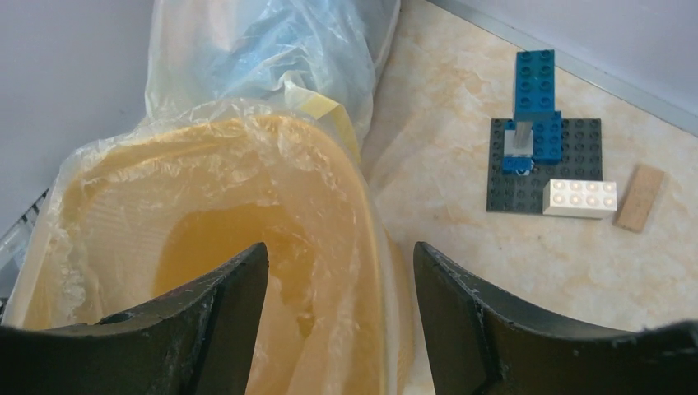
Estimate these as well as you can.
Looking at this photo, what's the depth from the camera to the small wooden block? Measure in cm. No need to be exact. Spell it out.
Forty centimetres
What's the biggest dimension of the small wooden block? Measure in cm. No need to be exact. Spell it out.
Eight centimetres
